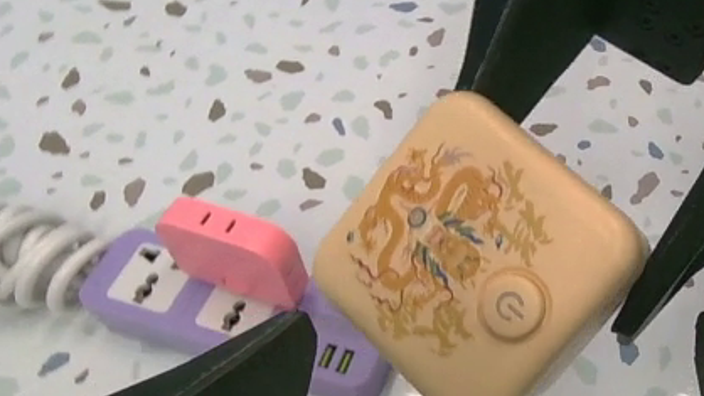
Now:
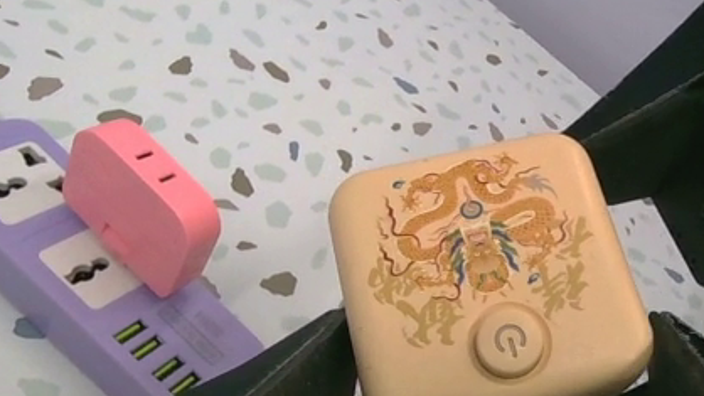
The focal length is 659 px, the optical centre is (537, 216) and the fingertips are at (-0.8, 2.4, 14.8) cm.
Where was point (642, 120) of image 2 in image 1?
[518, 8]
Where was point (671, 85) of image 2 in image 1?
out of view
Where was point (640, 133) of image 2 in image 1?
[528, 17]
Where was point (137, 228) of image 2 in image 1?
[241, 271]
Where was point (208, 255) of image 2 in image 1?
[300, 262]
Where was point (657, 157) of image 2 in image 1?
[565, 15]
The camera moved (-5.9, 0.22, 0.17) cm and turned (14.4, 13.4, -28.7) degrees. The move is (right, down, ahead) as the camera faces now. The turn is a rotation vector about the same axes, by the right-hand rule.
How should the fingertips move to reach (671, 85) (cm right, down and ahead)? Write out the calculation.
Match in image 1: out of view, so can't triangulate
Estimated depth ≈ 16.9 cm
Right of the camera = (x − centre x) × depth ÷ focal length = (671 − 537) × 16.9 ÷ 659 = 3.4 cm
Down from the camera = (y − centre y) × depth ÷ focal length = (85 − 216) × 16.9 ÷ 659 = -3.4 cm
From the fingertips = (right, down, depth) − fingertips = (3.4, -3.4, 16.9) − (-0.8, 2.4, 14.8) = (4.2, -5.8, 2.1) cm
Between the fingers? no
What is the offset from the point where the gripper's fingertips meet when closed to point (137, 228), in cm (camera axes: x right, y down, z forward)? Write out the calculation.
Match in image 1: (241, 271)
Lens distortion: small
With the camera's turn undone = (241, 271) rotated by (-14.4, -13.4, 28.7) degrees = (-8, 236)
Shift in x = -8 − 137 = -145 px
Pixels from centre = -8 − 537 = -545 px
Depth = (focal length × move right − pixels from centre × move ahead) ÷ shift = (659 × (-5.9) − (-545) × 0.17) ÷ (-145) = (-3888.1 − (-92.65)) ÷ (-145) = -3795.45 ÷ (-145) = 26.2 cm
Right of the camera ≈ -16.1 cm
Down from the camera ≈ 0.5 cm
From the fingertips = (right, down, depth) − fingertips = (-16.1, 0.5, 26.2) − (-0.8, 2.4, 14.8) = (-15.3, -1.9, 11.4) cm
Between the fingers? no
